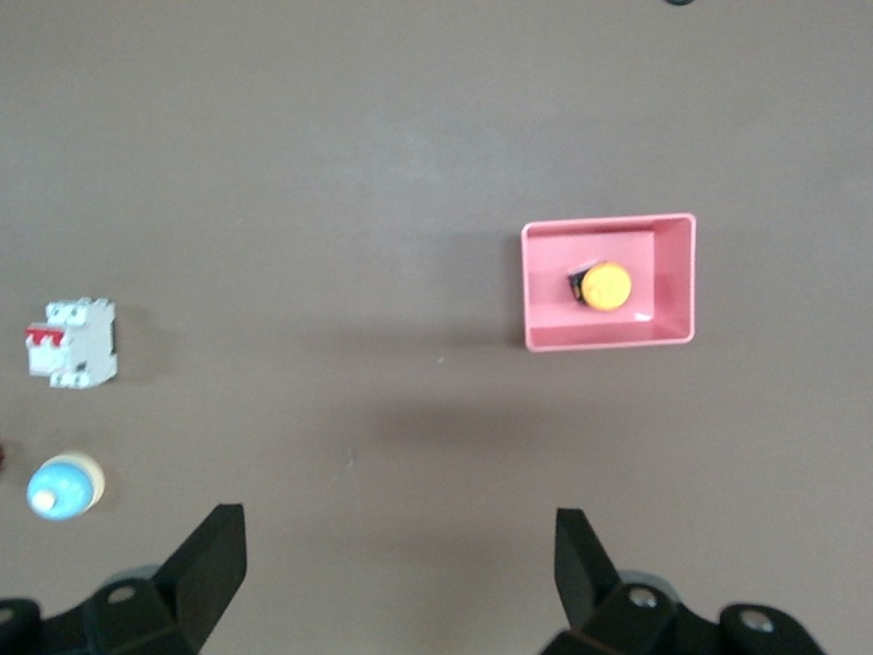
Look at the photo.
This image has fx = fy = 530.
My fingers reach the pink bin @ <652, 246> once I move 219 mm right, 99 mm up and 354 mm forward.
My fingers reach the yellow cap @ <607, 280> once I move 151 mm right, 68 mm up and 276 mm forward.
